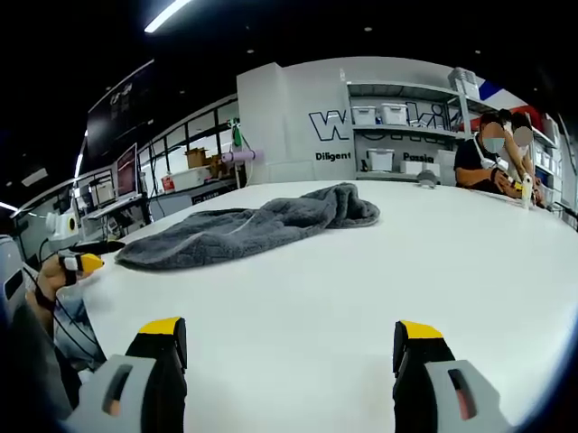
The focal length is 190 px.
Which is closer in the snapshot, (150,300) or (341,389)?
(341,389)

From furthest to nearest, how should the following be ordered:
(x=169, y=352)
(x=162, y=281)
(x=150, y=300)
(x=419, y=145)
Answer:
(x=419, y=145) > (x=162, y=281) > (x=150, y=300) > (x=169, y=352)

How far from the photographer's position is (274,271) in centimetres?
25.4

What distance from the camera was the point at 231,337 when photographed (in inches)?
5.86

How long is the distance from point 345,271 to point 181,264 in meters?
0.255

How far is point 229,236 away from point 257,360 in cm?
23.0

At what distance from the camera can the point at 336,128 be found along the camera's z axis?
8.864 feet

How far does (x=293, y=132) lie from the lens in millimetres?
2869

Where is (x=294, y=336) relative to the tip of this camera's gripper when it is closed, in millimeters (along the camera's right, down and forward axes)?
(-8, 36, 20)

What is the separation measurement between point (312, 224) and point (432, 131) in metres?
2.407

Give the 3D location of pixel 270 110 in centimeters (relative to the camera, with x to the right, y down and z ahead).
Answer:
(-35.0, -206.0, 274.7)

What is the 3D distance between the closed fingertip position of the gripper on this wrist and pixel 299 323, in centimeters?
4.6

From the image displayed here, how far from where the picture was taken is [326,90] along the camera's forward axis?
97.50 inches

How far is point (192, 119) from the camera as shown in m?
3.511

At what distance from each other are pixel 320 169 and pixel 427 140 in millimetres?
1928

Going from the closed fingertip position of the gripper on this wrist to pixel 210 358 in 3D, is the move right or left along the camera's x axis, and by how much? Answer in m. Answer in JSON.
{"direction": "left", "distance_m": 0.080}

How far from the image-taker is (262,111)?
2778mm

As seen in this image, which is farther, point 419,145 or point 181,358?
point 419,145

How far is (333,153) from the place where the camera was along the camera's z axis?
112.30 inches

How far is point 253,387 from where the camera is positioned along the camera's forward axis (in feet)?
0.332

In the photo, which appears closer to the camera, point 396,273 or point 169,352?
point 169,352

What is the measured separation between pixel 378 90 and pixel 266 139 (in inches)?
78.71

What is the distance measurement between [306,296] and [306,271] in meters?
0.048

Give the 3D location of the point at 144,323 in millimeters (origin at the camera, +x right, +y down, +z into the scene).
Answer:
(-174, 109, 155)

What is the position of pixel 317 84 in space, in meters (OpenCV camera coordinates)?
(0.442, -2.469, 2.459)

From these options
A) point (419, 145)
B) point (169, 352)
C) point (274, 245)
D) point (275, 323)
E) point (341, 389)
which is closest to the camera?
point (169, 352)

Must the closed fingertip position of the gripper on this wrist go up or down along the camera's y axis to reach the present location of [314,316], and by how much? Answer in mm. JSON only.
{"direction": "down", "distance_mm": 26}
